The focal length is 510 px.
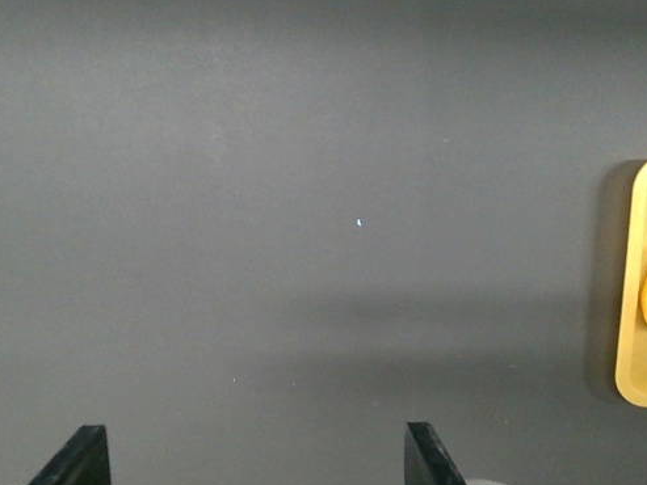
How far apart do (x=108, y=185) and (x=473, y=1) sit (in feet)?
1.347

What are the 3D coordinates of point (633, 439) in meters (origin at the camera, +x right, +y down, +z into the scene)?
(0.344, 0.220, 0.575)

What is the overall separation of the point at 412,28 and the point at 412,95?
0.064m

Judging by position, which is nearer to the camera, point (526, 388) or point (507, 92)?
point (507, 92)

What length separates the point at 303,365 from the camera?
551 mm

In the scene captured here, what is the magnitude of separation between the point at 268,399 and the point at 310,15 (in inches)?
15.90

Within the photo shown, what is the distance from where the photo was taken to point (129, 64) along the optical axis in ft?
1.669

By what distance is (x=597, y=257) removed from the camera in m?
0.550

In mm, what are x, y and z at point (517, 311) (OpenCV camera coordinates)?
(207, 74, 554)

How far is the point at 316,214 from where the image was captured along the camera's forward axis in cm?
53.3

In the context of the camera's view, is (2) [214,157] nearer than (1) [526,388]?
Yes

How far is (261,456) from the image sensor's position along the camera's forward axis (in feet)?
1.843

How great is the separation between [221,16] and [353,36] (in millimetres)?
133

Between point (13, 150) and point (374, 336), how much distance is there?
16.90 inches

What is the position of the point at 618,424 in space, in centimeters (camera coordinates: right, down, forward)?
(32.6, 20.2, 57.3)

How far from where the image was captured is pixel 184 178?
20.62 inches

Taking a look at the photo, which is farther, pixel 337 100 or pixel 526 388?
pixel 526 388

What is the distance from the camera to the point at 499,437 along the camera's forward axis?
1.868 ft

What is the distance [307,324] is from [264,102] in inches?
9.27

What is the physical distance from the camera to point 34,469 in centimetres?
55.4

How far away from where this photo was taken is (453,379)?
0.560 metres
